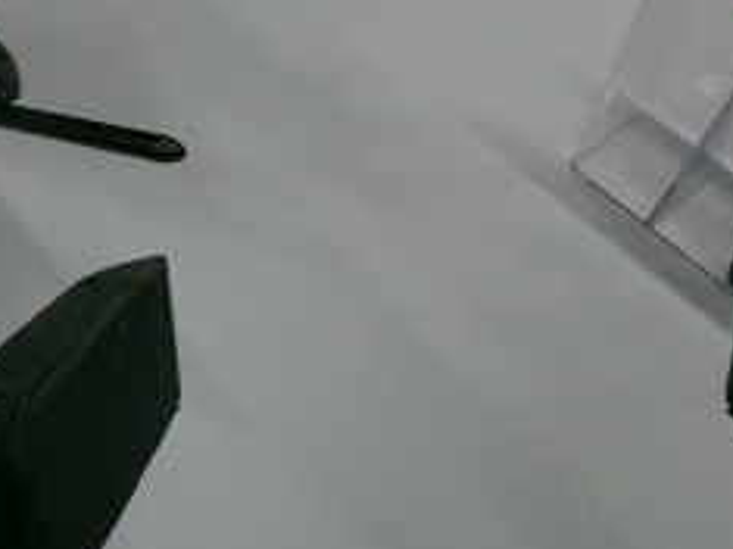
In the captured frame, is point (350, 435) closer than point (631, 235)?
Yes

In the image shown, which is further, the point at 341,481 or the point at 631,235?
the point at 631,235

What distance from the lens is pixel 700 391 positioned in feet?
0.745

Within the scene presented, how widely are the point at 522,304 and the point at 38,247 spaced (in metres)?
0.171

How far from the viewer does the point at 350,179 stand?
10.53 inches

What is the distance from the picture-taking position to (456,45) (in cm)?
32.0

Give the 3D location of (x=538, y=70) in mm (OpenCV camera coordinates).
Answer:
(81, -97, 314)

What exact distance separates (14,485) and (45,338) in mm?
17

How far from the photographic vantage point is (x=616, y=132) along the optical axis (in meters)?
0.251

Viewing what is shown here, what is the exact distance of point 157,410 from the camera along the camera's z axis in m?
0.092

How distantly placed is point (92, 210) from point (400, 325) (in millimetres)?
121

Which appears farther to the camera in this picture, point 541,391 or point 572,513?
point 541,391

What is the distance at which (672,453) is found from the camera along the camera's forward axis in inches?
8.45

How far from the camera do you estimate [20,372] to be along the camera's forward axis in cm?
6.8

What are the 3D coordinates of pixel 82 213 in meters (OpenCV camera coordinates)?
(-0.103, -0.022, 0.249)

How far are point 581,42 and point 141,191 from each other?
222 millimetres

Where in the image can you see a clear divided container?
[697, 107]

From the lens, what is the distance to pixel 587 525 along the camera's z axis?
0.200 metres
